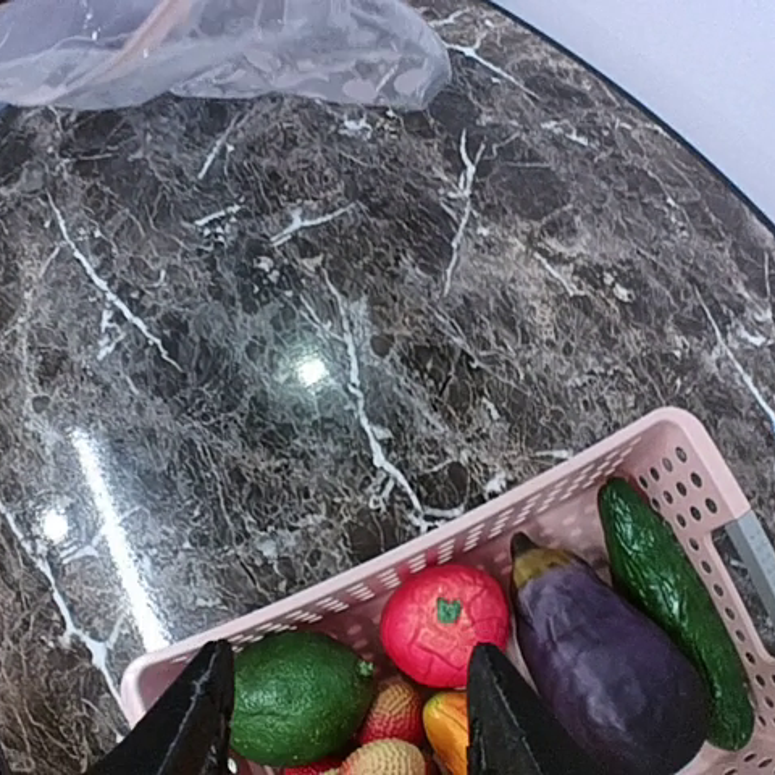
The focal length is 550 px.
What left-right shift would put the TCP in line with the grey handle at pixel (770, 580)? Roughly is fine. Probably 19 centimeters to the right.
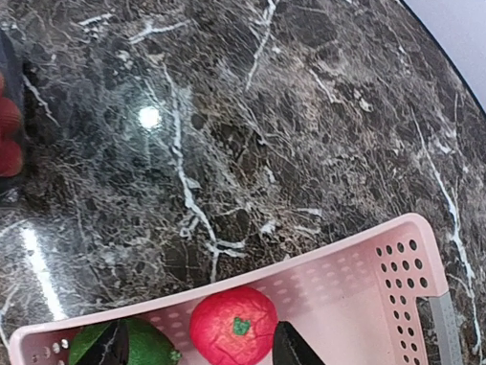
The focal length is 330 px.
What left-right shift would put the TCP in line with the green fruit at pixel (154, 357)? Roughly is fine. Probably 3 centimeters to the left.
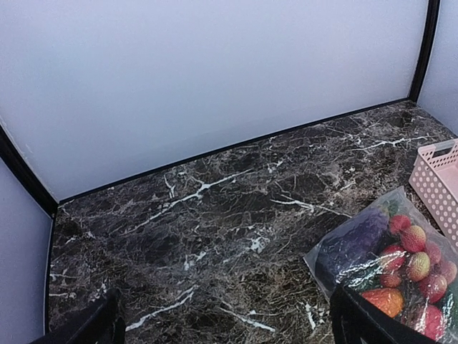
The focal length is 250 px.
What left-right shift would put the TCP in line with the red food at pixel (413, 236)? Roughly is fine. Probably 26 centimeters to the right.
